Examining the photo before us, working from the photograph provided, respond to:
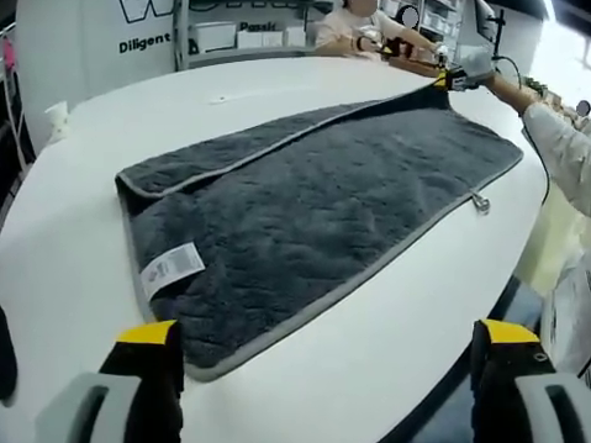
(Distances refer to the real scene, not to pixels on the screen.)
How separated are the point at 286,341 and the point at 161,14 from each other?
9.383 ft

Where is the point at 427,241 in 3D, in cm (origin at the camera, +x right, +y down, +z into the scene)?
(12.2, 1.9, 22.1)

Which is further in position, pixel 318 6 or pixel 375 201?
pixel 318 6

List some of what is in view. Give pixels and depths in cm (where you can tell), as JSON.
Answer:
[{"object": "small white cup", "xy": [56, 122]}, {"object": "white table", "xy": [74, 199]}, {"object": "white label", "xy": [172, 270], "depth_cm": 17.1}, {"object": "dark grey quilted towel", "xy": [321, 206], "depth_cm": 24.6}, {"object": "wooden box", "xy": [415, 63], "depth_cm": 110.5}]

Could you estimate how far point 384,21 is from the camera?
127.9 centimetres

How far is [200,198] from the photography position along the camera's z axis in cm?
24.7

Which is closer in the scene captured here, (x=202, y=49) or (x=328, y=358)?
(x=328, y=358)

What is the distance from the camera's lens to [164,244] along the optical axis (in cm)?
19.2

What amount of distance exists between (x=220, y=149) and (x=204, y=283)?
19.6 cm

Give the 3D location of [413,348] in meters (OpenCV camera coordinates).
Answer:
(0.077, 0.087, 0.147)

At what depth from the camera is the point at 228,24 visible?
1824mm

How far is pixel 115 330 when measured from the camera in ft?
0.482

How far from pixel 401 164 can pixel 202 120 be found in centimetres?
34.8

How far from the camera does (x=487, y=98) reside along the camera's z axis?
3.046ft

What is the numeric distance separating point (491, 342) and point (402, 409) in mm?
82

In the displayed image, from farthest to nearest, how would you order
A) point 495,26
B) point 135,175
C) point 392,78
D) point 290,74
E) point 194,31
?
point 194,31
point 495,26
point 392,78
point 290,74
point 135,175

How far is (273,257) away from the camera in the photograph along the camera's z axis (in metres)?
0.199

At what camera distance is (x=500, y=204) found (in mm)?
267
